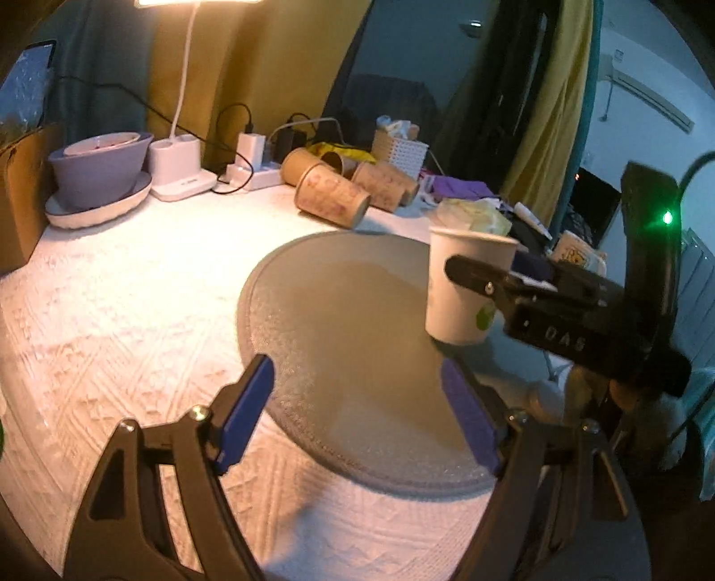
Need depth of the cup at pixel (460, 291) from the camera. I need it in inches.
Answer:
It's roughly 7.3 inches from the lens.
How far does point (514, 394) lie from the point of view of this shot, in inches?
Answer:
I'd estimate 7.9 inches.
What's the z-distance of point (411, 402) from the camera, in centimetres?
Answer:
I'd estimate 17.6 centimetres.
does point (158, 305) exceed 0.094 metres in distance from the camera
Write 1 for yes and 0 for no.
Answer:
1
